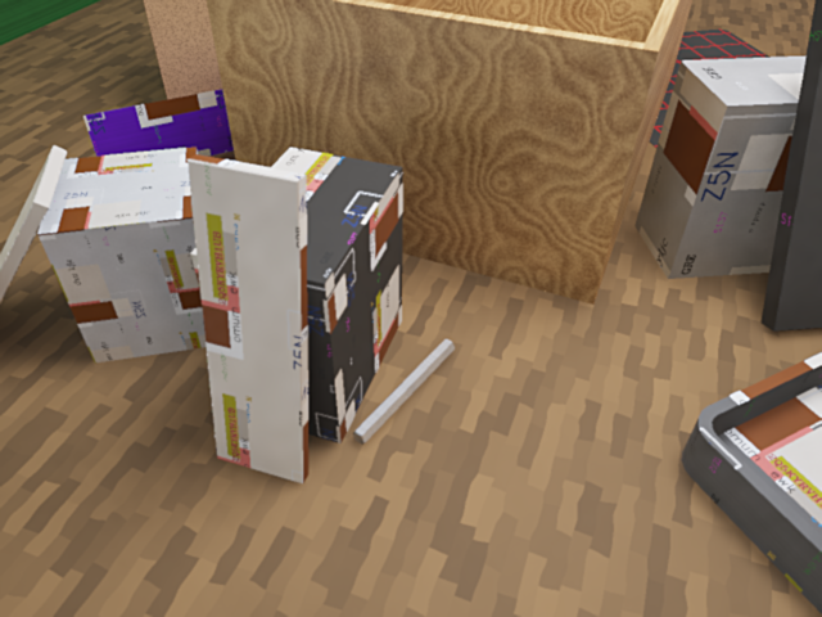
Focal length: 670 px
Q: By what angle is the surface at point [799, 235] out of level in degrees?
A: 69
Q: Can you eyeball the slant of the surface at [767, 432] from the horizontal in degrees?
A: 0
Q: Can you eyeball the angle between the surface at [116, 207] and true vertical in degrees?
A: 90
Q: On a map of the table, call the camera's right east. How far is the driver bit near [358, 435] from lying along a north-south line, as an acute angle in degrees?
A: 35
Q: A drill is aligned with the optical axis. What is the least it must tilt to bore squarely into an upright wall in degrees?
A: 42
